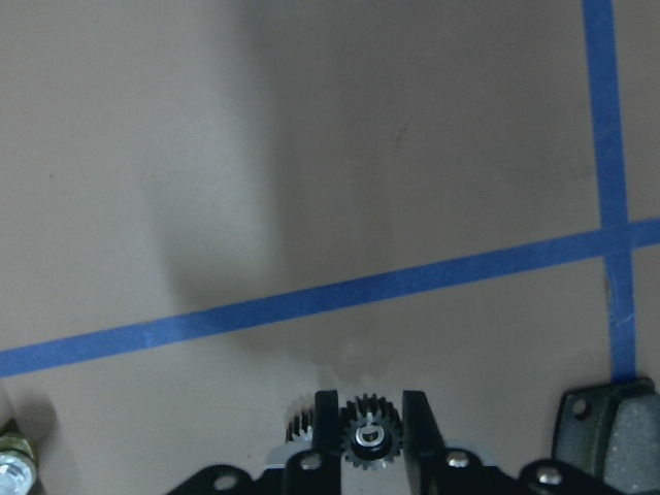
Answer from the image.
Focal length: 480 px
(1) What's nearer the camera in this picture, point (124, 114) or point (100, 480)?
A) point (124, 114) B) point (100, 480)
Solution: A
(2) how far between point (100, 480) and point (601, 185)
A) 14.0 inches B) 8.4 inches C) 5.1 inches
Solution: B
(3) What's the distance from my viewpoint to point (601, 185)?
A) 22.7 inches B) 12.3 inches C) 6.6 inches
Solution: C
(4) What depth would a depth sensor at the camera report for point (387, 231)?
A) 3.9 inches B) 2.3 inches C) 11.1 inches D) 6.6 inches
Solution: D
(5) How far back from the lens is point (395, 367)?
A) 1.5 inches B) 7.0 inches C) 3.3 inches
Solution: B
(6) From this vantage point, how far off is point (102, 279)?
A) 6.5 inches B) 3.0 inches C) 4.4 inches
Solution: A
